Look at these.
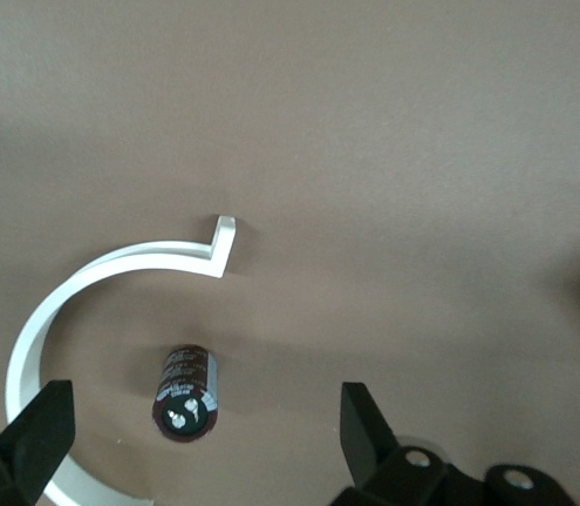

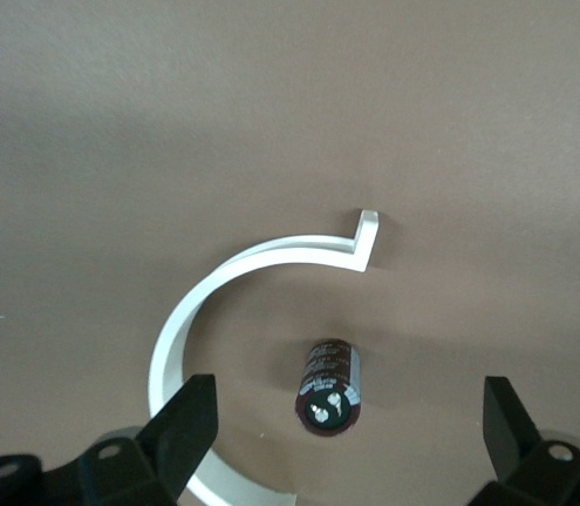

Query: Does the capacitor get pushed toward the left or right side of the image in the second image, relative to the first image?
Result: right
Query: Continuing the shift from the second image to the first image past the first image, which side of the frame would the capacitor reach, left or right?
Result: left
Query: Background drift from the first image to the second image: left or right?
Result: right
